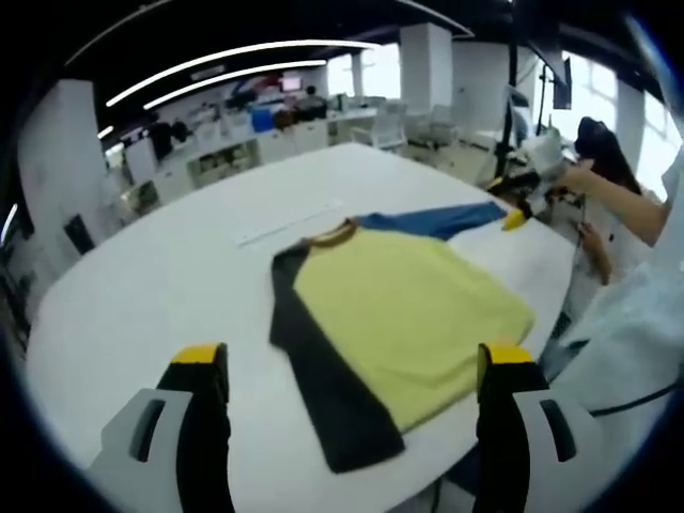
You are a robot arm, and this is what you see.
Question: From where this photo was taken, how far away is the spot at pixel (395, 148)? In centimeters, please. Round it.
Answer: approximately 232 centimeters

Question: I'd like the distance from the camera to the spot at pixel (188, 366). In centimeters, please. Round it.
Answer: approximately 7 centimeters

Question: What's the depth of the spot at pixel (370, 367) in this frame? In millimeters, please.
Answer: approximately 266 millimeters

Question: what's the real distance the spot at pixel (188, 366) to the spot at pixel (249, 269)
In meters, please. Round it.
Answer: approximately 0.38 meters

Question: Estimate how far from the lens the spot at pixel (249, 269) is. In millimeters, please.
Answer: approximately 426 millimeters

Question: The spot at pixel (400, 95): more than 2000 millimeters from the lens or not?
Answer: yes

